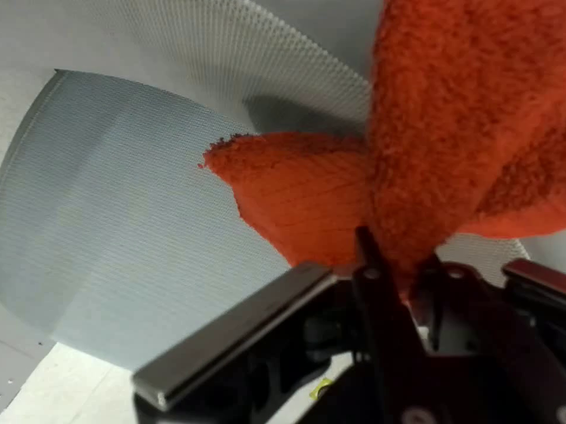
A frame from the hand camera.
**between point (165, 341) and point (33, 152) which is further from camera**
point (165, 341)

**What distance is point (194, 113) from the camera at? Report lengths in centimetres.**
56.5

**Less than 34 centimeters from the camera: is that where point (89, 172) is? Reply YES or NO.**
NO.

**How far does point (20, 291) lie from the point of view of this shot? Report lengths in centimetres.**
64.7

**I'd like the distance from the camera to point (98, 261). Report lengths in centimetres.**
63.1

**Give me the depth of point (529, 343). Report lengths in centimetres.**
8.6

